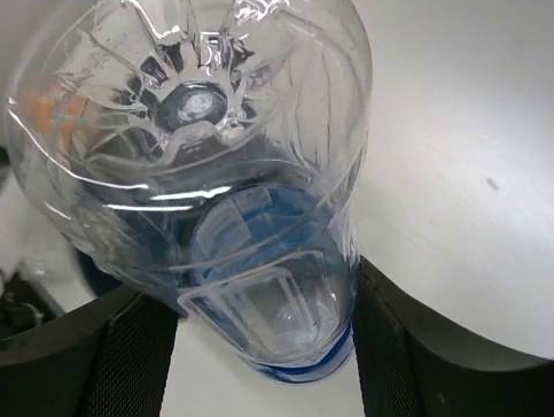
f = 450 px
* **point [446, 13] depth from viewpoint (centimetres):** 54.4
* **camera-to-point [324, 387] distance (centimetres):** 52.0
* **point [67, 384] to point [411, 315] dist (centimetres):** 6.5
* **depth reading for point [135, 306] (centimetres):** 10.1
